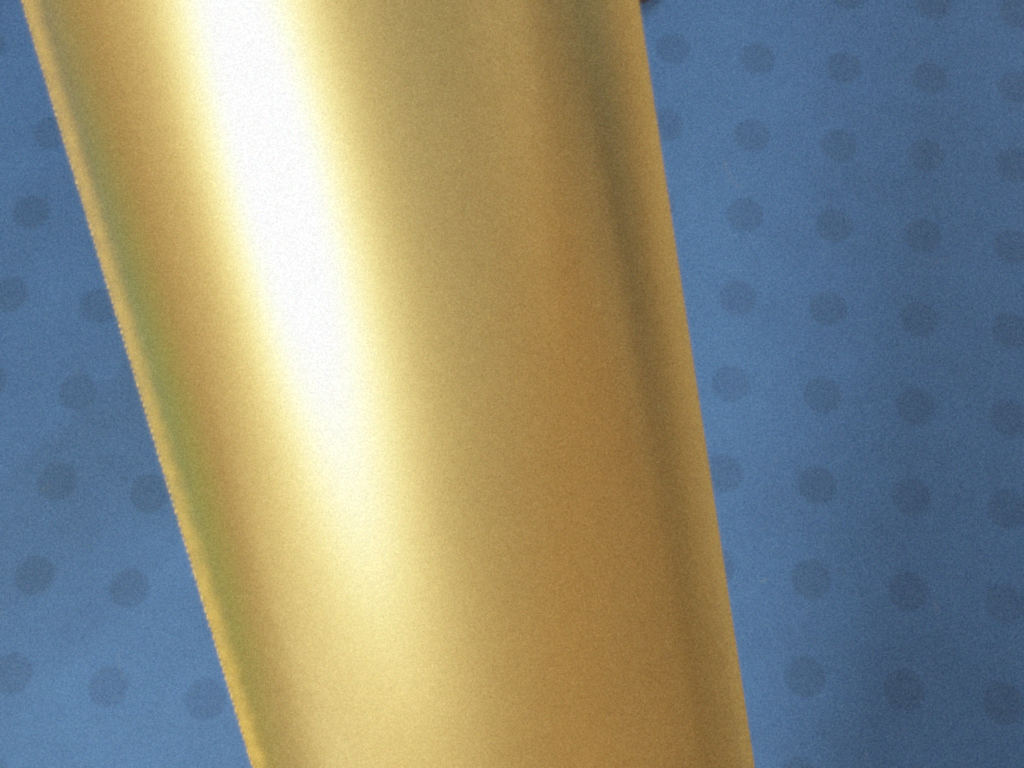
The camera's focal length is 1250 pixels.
The point at (x=943, y=417) or the point at (x=298, y=552): which one is farther away from the camera? the point at (x=943, y=417)
Distance between the point at (x=410, y=339) and the point at (x=546, y=59) please roughly 2.7 cm
What's the depth of the point at (x=474, y=103) in this frame? roughly 10.6 cm
What's the distance between the point at (x=298, y=552) and the point at (x=474, y=103)? roughly 4.5 cm
How far away does the point at (x=269, y=70) sit from the point where this was shot? roughly 10.3 cm
how far is it the point at (x=269, y=70) to the point at (x=943, y=417) roughly 41.7 cm
At what distance from the camera does the point at (x=615, y=129) appear? roughly 11.8 cm
Guess how far the point at (x=410, y=339) is from the lens. roughly 11.1 cm
